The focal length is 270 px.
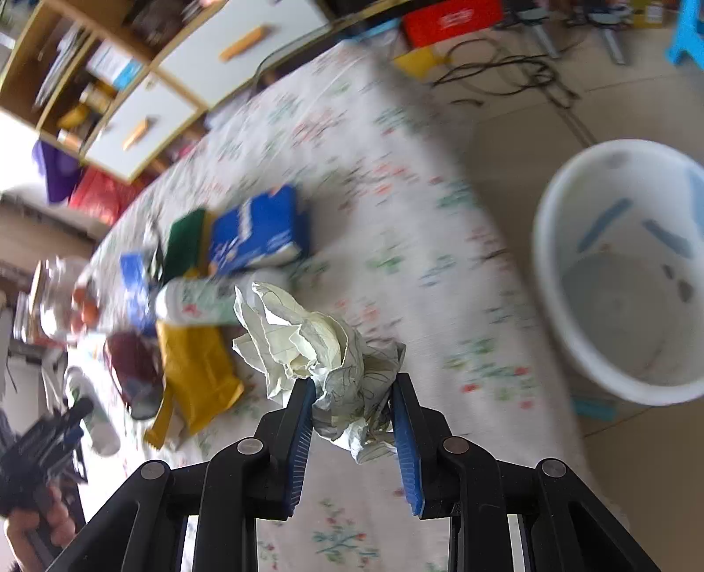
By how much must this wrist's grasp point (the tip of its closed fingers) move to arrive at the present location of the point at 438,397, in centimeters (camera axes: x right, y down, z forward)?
(5.1, 2.2, 3.1)

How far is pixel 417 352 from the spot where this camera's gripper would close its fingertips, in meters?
0.058

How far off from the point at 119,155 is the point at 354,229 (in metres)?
1.018

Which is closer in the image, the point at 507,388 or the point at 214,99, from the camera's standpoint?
the point at 507,388

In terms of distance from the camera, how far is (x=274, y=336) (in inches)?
4.99

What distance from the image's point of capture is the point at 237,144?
11.47 inches

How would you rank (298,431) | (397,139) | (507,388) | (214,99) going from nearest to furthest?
(298,431) → (507,388) → (397,139) → (214,99)

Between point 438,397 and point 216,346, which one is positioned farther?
point 216,346

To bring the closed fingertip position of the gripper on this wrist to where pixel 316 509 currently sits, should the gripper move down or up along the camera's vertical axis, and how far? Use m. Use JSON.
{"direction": "down", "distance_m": 0.125}

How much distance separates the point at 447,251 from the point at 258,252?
136 millimetres

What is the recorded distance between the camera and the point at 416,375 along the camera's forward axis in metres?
0.168

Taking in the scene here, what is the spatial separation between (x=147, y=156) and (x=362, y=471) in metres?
1.070

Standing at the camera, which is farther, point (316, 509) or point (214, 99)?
point (214, 99)

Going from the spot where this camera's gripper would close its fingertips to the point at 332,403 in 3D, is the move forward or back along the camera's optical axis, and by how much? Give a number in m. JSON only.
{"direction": "back", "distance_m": 0.028}

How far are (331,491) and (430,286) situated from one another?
0.160 m

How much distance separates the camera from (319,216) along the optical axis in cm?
22.4

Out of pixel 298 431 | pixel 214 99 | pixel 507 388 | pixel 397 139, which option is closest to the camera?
pixel 298 431

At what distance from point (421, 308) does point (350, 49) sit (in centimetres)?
29.2

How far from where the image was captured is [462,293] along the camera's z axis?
0.165 meters

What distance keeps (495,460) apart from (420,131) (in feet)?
0.724

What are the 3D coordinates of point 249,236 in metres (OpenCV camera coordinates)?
(-0.079, -0.048, 0.224)

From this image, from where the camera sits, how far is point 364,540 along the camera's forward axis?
0.522ft

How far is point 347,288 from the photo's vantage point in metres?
0.200

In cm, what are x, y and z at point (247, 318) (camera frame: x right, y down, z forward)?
(-4.8, 1.1, 13.6)

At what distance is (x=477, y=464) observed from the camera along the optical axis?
6.3cm

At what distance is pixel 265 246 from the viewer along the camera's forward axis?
0.705 feet

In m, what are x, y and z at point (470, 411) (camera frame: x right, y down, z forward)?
(0.069, 0.065, 0.149)
